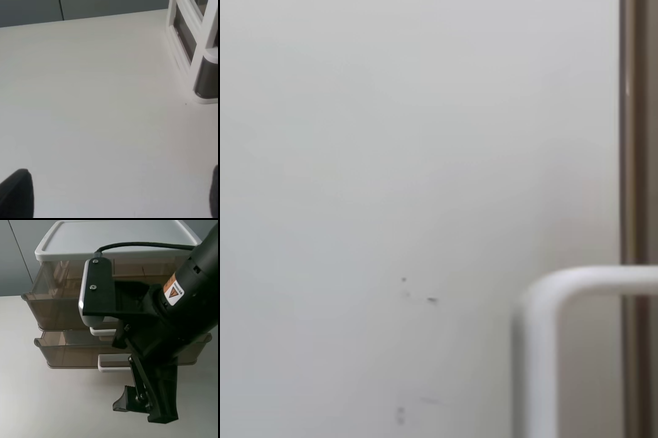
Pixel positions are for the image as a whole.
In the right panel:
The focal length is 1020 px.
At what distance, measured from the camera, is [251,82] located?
1.045 ft

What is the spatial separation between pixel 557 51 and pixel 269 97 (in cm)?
9.2

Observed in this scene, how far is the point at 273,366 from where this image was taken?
31.4 cm

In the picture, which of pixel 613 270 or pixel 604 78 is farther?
pixel 604 78

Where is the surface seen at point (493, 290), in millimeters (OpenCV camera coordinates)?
(17, 22, 324)

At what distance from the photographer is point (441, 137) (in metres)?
0.325

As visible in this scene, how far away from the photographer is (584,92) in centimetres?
33.2

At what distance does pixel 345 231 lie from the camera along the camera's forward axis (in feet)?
1.048

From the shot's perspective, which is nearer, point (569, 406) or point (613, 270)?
point (613, 270)

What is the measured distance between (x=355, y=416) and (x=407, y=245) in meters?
0.056

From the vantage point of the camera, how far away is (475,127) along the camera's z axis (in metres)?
0.327

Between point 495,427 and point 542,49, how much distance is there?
119 mm

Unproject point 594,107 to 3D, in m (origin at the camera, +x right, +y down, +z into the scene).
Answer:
(0.048, -0.035, 0.332)

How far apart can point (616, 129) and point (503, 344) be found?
76mm

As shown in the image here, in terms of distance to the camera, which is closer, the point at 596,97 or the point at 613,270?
the point at 613,270

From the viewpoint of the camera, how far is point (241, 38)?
0.319 m

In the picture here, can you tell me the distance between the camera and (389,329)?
0.319 meters

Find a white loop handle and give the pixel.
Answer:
(616, 430)
